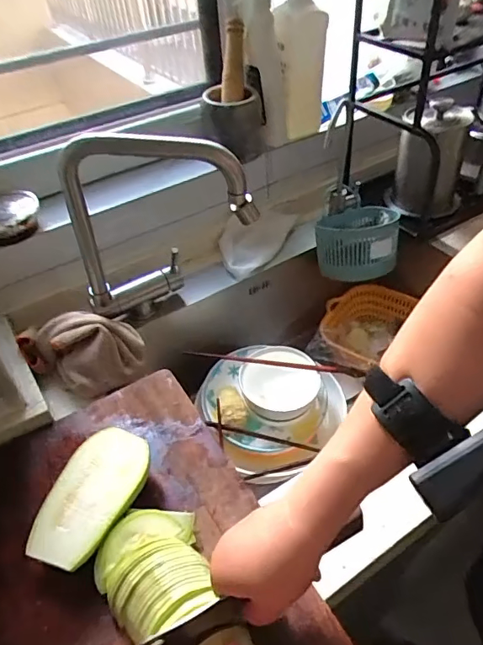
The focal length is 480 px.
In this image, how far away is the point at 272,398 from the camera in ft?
2.58

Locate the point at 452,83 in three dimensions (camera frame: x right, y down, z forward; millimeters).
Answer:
(445, -504, 1022)

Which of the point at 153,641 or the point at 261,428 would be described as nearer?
the point at 153,641

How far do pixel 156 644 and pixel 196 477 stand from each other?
0.637ft

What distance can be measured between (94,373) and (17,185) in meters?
0.32

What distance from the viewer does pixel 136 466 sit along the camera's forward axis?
1.701ft

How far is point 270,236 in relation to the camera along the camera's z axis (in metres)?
0.90

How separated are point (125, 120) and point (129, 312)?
1.025ft

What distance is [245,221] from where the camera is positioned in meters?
0.60

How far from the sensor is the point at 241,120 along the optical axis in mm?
814

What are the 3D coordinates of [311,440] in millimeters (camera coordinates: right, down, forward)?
(112, 189, 774)

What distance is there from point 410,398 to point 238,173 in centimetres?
33.8

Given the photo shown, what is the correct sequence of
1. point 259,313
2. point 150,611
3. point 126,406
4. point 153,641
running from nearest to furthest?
1. point 153,641
2. point 150,611
3. point 126,406
4. point 259,313

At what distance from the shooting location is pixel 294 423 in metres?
0.76

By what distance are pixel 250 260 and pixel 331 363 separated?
0.24 metres

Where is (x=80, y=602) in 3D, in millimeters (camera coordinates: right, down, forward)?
(-153, 266, 459)

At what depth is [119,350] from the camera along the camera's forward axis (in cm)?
67.8

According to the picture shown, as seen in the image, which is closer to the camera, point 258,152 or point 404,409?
point 404,409

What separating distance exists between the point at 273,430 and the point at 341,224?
0.41 metres

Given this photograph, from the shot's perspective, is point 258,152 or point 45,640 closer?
point 45,640

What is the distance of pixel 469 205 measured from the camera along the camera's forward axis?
0.97 metres

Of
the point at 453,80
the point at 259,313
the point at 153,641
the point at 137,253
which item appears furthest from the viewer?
the point at 453,80

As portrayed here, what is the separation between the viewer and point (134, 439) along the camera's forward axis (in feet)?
1.78
